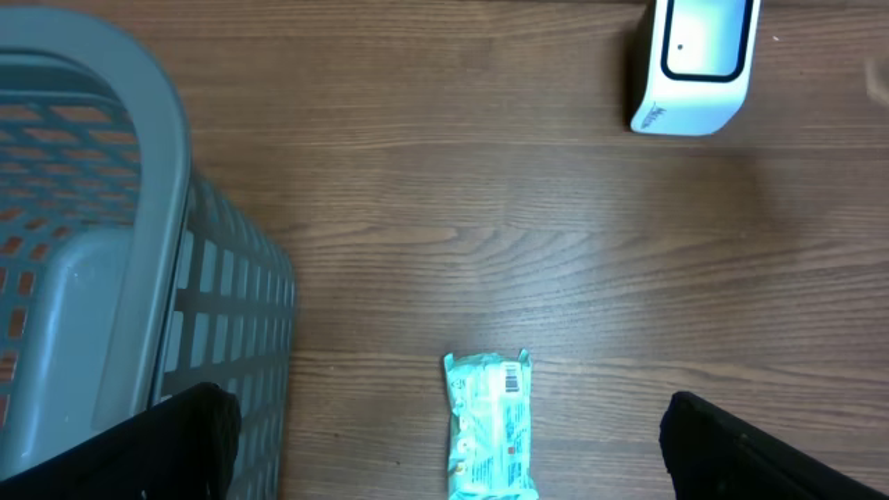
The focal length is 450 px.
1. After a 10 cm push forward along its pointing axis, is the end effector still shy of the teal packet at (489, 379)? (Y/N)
Y
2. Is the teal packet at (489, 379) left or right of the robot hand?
right
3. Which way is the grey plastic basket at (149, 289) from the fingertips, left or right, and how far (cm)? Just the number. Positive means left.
+10.0
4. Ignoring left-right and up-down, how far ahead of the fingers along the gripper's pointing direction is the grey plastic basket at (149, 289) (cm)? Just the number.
5.9
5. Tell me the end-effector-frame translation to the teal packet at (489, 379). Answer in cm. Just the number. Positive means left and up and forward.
(-3.8, -20.1, +23.3)
